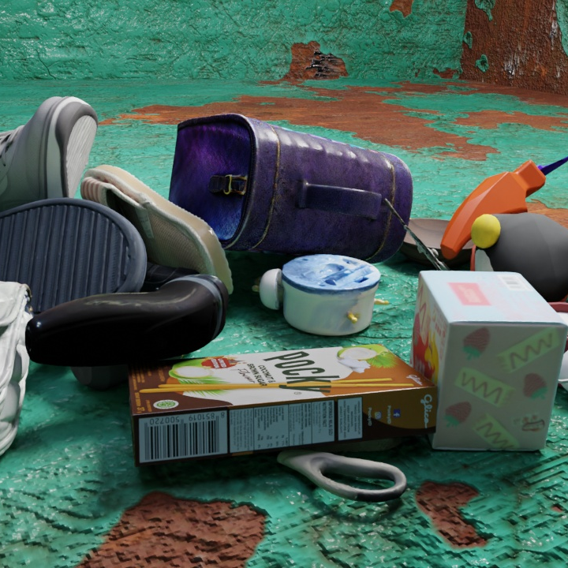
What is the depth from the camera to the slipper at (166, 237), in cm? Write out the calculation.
Edge pixels: (81, 183), (232, 280)
Actual size across the line of sight ≈ 17.6 cm
Size in pixels = √((232 - 81)² + (280 - 183)²) = 179 px
Focal length ≈ 720 px
Depth = focal length × actual size / size in pixels = 720 × 17.6 / 179 = 70.8 cm
